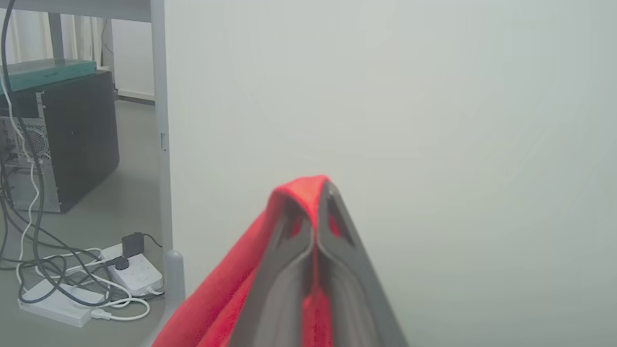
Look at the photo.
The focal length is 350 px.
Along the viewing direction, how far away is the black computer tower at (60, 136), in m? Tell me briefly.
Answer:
The distance between the lens and the black computer tower at (60, 136) is 1.120 m.
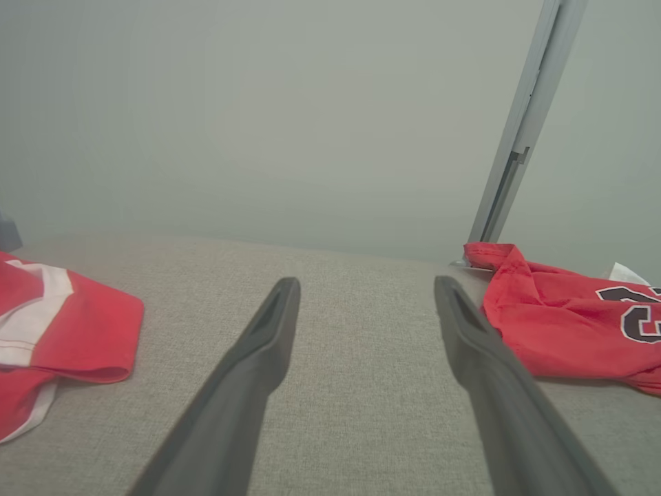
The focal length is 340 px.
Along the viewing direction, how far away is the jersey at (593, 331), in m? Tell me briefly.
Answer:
The distance between the lens and the jersey at (593, 331) is 0.277 m.
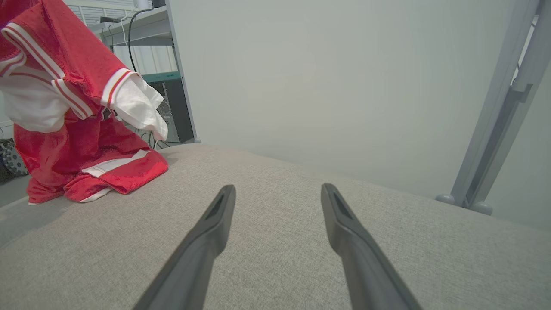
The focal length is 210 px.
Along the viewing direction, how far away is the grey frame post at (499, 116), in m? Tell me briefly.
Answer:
The distance between the lens and the grey frame post at (499, 116) is 0.392 m.
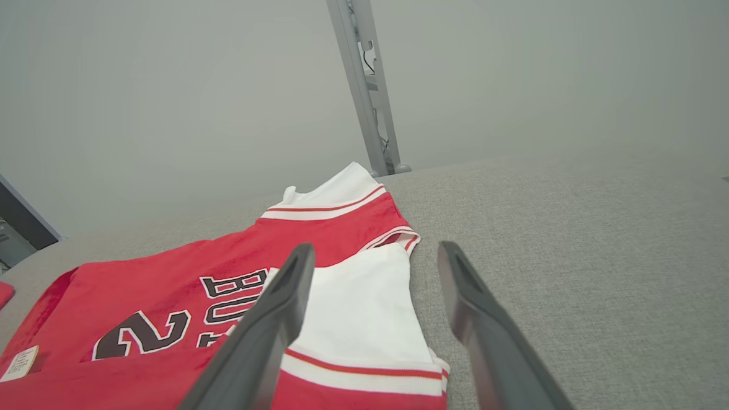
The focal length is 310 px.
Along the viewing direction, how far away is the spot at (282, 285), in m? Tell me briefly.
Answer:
The distance between the lens and the spot at (282, 285) is 0.086 m.
